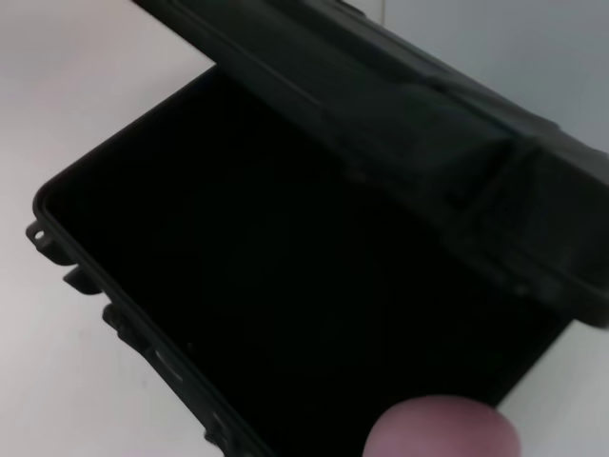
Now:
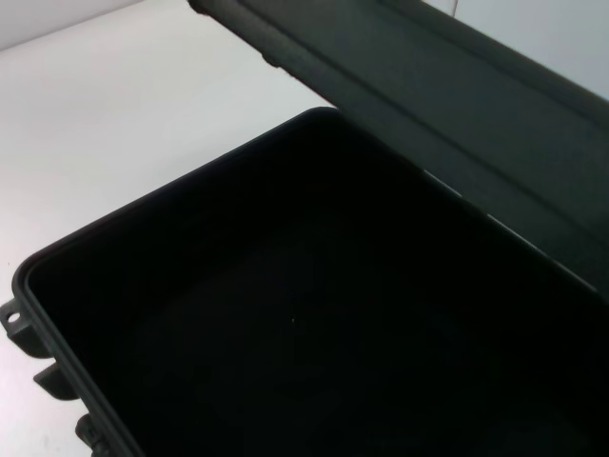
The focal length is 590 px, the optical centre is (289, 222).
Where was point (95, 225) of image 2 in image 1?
[93, 153]
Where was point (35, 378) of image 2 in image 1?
[64, 278]
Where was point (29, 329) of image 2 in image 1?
[53, 243]
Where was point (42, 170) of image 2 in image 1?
[40, 108]
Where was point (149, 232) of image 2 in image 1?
[140, 155]
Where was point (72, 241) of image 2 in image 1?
[76, 169]
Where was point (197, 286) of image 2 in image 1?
[189, 196]
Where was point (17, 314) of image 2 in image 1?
[41, 232]
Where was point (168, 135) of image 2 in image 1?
[148, 63]
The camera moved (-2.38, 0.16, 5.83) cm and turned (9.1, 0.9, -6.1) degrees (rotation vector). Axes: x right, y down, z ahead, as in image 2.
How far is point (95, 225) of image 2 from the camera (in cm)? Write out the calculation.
In image 1: (93, 153)
Lens distortion: small
Without the rotation = (93, 153) rotated by (-9.1, -0.9, 6.1) degrees = (88, 226)
Disparity in x = 88 - 95 = -7 px, too small to triangulate
Estimated depth ≈ 30.6 cm
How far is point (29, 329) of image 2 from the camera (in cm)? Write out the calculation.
In image 1: (53, 243)
Lens distortion: small
Without the rotation = (53, 243) rotated by (-9.1, -0.9, 6.1) degrees = (33, 312)
Disparity in y = 312 - 329 = -17 px
Pixels from centre = 312 - 222 = 90 px
Depth = (focal length · move down - pixels from centre · move ahead) / disparity = (590 · 0.16 - 90 · 5.83) / (-17) = (94.4 - 524.7) / (-17) = -430.3 / (-17) = 25.3 cm
